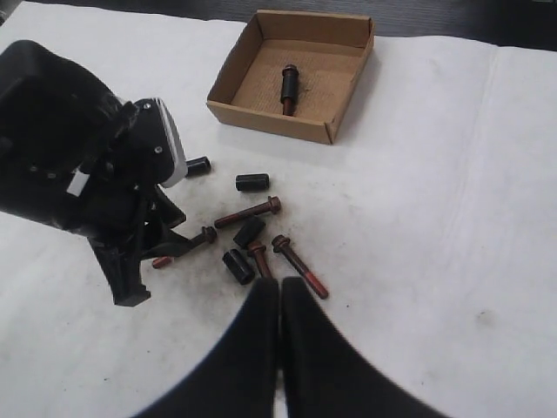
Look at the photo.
Let me know the depth of the cardboard box at 271,122. Give it in inches. Format: JSON
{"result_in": 18.7}
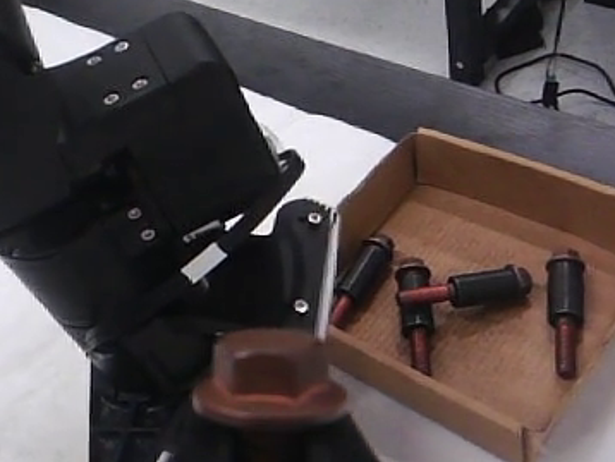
Let me know the depth of the bolt at 277,382. Give it in inches. Format: JSON
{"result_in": 4.2}
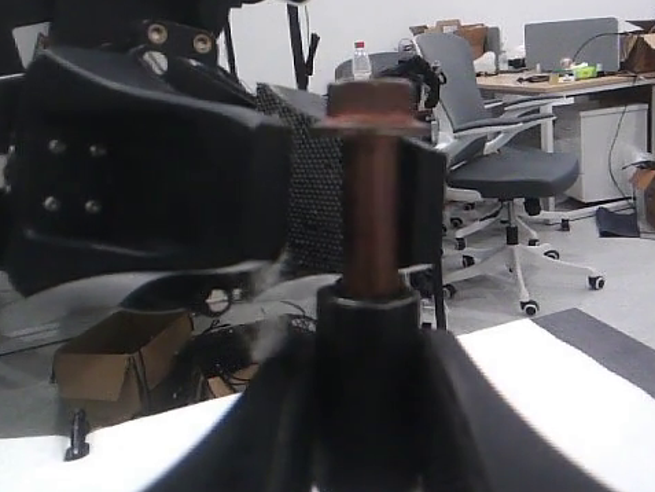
Let me know the depth of the black sleeve at 368,341. Give it in inches. Format: JSON
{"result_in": 4.1}
